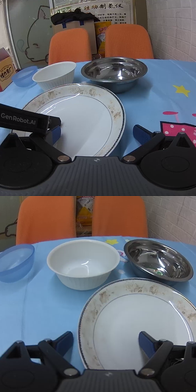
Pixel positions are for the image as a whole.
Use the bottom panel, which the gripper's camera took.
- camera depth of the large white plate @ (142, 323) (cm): 16.9
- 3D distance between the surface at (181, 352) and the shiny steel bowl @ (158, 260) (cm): 21.9
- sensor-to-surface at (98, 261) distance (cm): 23.9
